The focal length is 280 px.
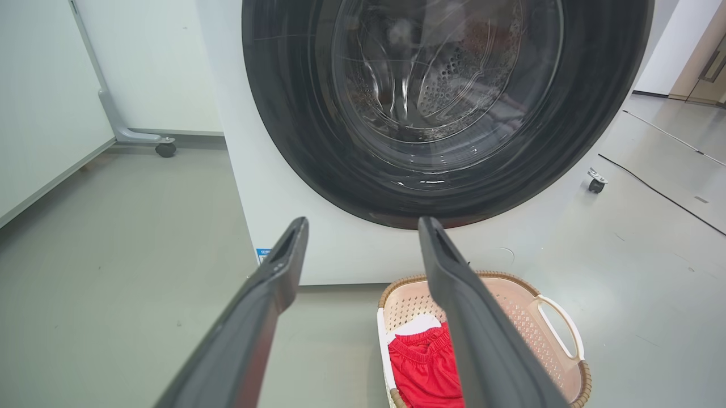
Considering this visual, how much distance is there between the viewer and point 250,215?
0.492m

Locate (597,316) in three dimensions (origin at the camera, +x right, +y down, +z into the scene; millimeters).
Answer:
(557, 235, 636)

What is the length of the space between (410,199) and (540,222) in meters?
0.302

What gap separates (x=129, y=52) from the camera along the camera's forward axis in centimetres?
93.0

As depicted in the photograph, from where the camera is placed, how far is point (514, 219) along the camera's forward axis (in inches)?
21.15

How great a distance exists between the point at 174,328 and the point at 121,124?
1012mm

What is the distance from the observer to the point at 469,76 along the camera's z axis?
0.407 metres

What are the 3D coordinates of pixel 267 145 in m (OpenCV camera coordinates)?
(-0.144, -0.109, 0.418)

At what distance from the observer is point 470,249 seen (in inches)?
22.69

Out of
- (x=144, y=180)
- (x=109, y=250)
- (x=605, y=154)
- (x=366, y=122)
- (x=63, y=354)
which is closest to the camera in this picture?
(x=366, y=122)

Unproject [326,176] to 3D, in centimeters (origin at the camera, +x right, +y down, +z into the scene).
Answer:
(-5.6, -6.3, 42.1)

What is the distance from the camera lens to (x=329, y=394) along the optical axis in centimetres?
46.8

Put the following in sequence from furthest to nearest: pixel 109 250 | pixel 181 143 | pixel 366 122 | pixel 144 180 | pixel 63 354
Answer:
pixel 181 143 > pixel 144 180 > pixel 109 250 > pixel 63 354 > pixel 366 122

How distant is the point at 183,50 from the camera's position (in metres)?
0.940

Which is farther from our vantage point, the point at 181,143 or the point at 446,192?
the point at 181,143

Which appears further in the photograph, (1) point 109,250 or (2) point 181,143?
(2) point 181,143

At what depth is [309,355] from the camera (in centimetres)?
52.1

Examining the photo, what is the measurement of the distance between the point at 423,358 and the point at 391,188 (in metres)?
0.288

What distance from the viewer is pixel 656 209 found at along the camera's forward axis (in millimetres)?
1071

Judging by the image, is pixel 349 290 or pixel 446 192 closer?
pixel 446 192

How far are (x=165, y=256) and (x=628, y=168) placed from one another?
1953 mm

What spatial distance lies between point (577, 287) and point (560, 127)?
49.8 centimetres

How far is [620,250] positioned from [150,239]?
139.6 cm
